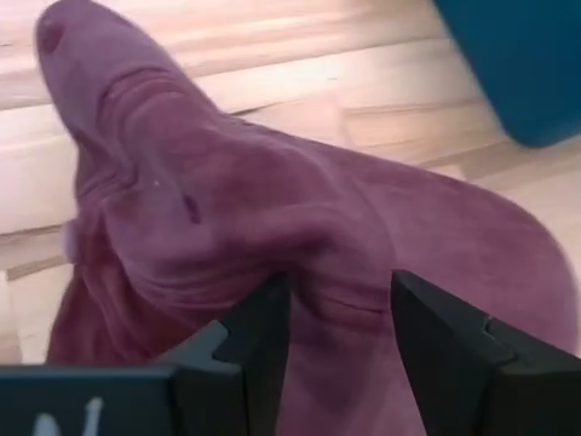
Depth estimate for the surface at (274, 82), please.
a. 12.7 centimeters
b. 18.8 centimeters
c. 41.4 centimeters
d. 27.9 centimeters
b

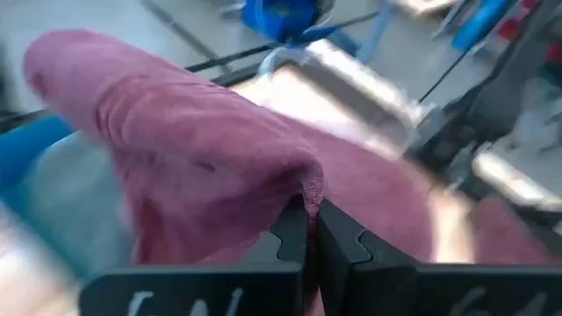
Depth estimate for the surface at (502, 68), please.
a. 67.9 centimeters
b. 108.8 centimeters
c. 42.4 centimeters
c

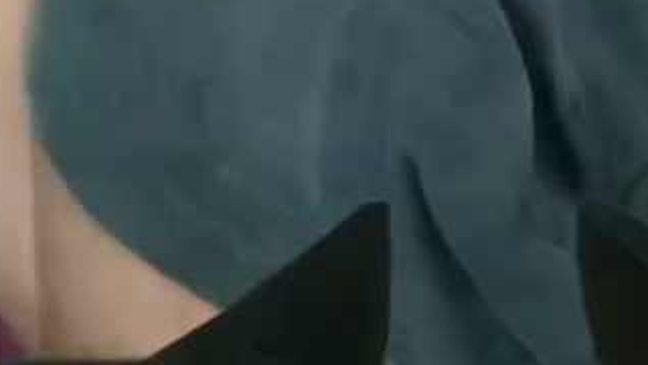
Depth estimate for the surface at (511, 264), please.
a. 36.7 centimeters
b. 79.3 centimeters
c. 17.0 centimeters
c

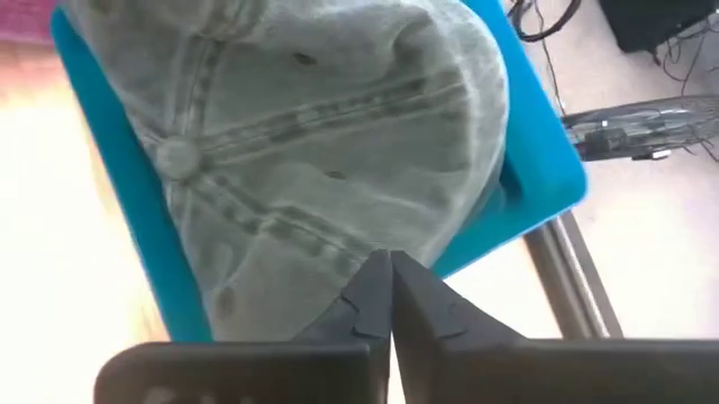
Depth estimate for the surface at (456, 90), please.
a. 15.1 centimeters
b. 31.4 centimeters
a

